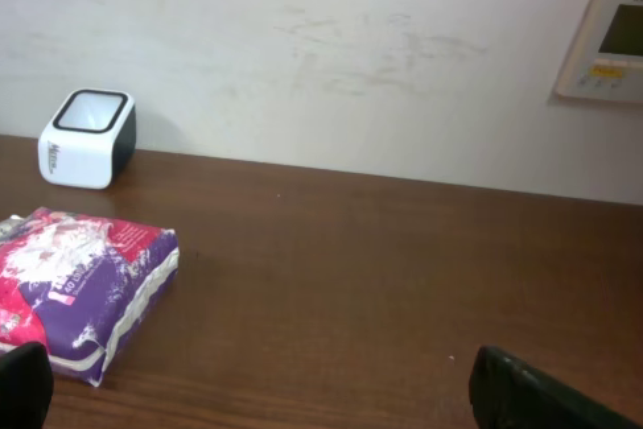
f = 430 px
How far apart are the fingertips and the purple-red pack?
a. 41.1 cm
b. 22.0 cm
b
